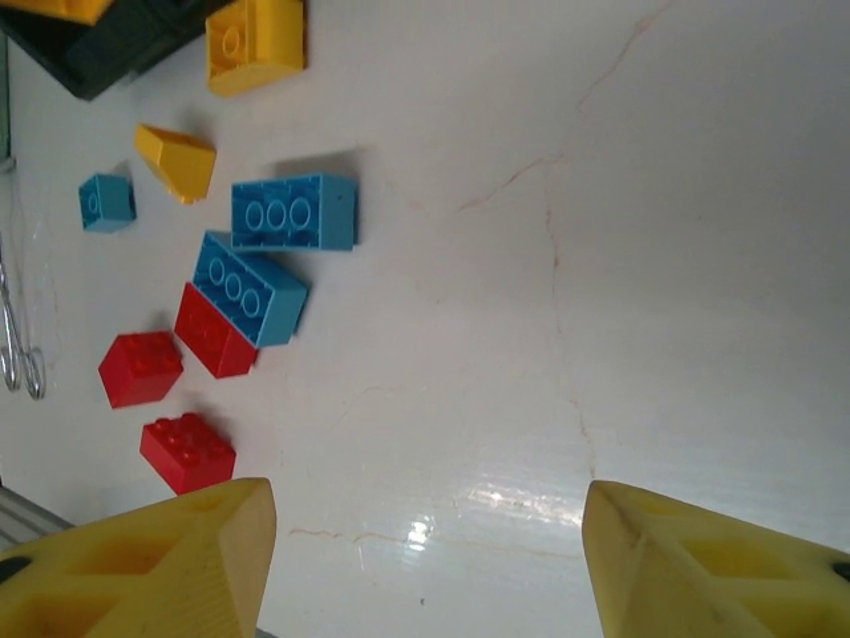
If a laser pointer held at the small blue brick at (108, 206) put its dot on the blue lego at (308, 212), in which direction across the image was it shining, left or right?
right
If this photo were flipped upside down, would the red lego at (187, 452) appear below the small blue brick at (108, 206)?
no
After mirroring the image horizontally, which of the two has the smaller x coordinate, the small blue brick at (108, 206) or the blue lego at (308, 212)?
the blue lego
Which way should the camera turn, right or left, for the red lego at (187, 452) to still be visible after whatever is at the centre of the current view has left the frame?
left
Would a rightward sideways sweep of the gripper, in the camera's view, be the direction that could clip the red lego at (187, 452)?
no
